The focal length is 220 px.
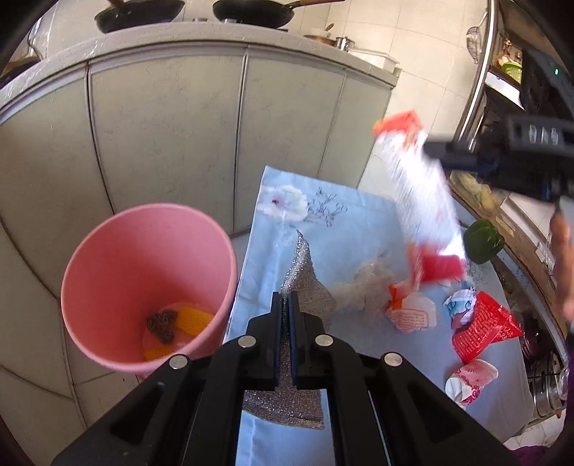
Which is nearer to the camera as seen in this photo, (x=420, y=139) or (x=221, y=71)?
(x=420, y=139)

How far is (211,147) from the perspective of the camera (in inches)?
22.11

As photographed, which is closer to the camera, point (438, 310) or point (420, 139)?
point (420, 139)

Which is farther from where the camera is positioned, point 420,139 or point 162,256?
point 162,256

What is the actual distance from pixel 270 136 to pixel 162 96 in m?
0.372

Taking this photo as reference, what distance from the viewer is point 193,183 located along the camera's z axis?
604 mm

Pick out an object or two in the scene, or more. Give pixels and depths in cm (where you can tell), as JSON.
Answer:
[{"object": "green pepper", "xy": [482, 240]}, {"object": "pink bin", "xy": [143, 283], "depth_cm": 31.6}, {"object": "carton", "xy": [423, 193]}, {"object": "red packet", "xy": [481, 326]}, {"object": "silver scouring cloth", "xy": [299, 283], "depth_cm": 15.0}, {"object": "blue floral tablecloth", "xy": [341, 222], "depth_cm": 32.2}]

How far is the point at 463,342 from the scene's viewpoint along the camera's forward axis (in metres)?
0.193

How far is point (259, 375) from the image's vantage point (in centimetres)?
6.4

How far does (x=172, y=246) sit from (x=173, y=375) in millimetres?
296

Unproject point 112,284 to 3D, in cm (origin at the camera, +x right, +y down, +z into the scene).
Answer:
(-26.0, 6.2, 25.2)

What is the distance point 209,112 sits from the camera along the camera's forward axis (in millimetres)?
482

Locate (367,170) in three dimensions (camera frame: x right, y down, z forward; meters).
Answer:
(0.461, -0.407, 1.138)

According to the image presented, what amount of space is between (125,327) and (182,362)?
0.328 meters

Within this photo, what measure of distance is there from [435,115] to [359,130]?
389 millimetres

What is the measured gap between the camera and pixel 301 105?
2.086ft

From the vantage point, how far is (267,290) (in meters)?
0.226

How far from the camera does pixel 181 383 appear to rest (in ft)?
0.175
